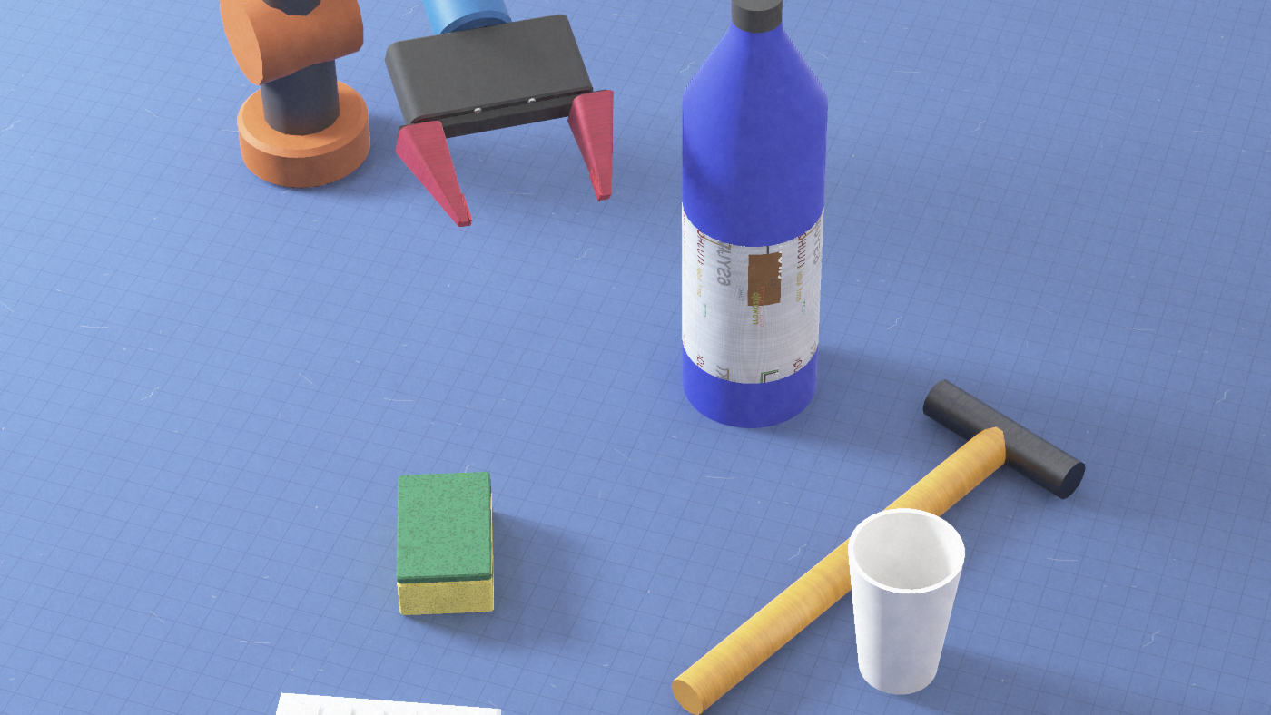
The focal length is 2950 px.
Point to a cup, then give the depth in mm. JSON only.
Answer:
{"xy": [902, 595], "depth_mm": 1665}

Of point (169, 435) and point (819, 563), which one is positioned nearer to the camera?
point (819, 563)

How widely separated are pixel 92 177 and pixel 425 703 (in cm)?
56.5

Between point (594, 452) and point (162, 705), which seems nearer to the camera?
point (162, 705)

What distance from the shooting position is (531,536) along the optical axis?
183.5 centimetres

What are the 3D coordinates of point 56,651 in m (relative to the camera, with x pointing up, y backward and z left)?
(-0.176, -1.771, 0.347)

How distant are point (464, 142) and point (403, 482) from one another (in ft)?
1.244

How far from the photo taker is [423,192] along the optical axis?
6.824 feet

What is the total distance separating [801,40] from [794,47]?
45.8 centimetres

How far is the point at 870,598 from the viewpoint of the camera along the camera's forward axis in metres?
1.681

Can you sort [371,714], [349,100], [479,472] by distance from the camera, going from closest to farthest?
1. [371,714]
2. [479,472]
3. [349,100]

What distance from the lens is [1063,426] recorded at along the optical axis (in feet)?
6.238

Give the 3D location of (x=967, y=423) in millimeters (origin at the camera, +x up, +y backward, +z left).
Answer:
(-42, -1875, -211)

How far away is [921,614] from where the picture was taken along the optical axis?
168.0cm

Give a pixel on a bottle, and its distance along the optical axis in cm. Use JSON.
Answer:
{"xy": [752, 223], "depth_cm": 178.5}

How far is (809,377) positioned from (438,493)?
10.18 inches

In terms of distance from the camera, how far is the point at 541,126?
6.998ft

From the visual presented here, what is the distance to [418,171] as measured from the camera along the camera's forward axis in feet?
5.716

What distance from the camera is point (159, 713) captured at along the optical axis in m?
1.734
